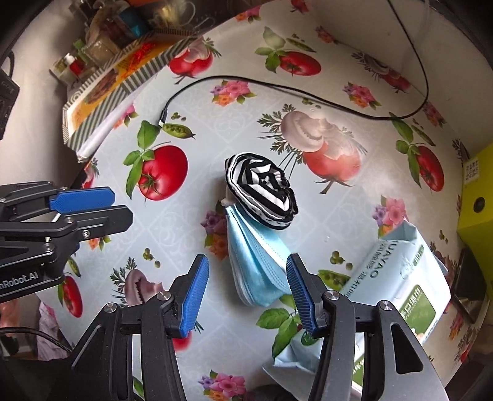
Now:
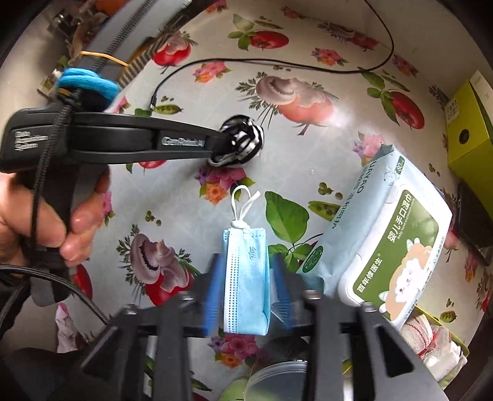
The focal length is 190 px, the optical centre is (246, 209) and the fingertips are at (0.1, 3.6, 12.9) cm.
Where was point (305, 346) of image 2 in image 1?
[289, 393]
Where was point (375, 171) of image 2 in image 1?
[393, 258]
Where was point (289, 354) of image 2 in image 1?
[275, 397]
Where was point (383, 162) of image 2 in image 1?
[403, 250]
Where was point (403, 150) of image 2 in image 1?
[418, 215]
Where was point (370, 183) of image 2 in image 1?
[386, 272]
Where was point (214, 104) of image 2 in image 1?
[231, 135]
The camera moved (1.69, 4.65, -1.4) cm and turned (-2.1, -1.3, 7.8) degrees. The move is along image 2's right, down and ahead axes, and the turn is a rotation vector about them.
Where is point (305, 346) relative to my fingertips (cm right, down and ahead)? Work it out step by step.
Match in image 1: (289, 393)
Lens distortion: too large to triangulate
Depth ≈ 13.1 cm
Right of the camera ≈ 5.3 cm
Down from the camera ≈ 12.2 cm
Offset = (right, down, depth) - fingertips = (5.3, 12.2, 13.1) - (0.1, 3.6, 12.9) = (5.2, 8.6, 0.2) cm
If I closed now, would that point be between the fingertips? no
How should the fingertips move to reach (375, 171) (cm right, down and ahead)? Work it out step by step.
Match in image 1: (393, 258)
Lens distortion: too large to triangulate
Depth ≈ 12.0 cm
Right of the camera ≈ 10.0 cm
Down from the camera ≈ -3.0 cm
Offset = (right, down, depth) - fingertips = (10.0, -3.0, 12.0) - (0.1, 3.6, 12.9) = (9.9, -6.6, -0.9) cm
If I closed now, would that point be between the fingertips? no
